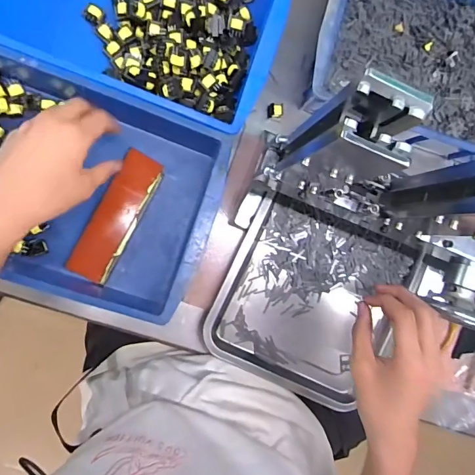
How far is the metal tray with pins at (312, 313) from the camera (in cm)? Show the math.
Opposite edges: (339, 214), (269, 379)
Physical size: about 24.9 cm
Apparent size = sqrt((339 - 269)^2 + (379 - 214)^2) = 179 px
Focal length: about 400 px
Depth = focal length * physical size / apparent size = 400 * 24.9 / 179 = 55.6 cm
